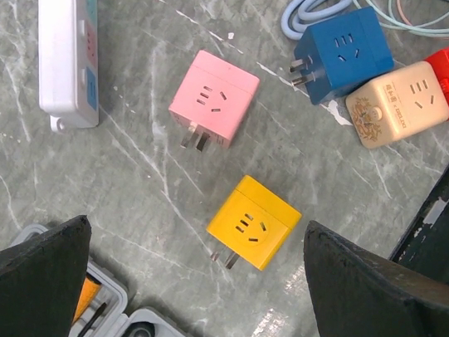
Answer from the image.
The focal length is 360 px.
teleop here, will the pink cube adapter at <216, 92> fit between the pads at 10 cm open? (yes/no)

yes

How far is the pink cube adapter at <216, 92> from the yellow cube adapter at <255, 221>?

Straight line: 11.2 cm.

Teleop here, how wide is the yellow cube adapter at <255, 221> so I can set the jaws?

It measures about 5.8 cm.

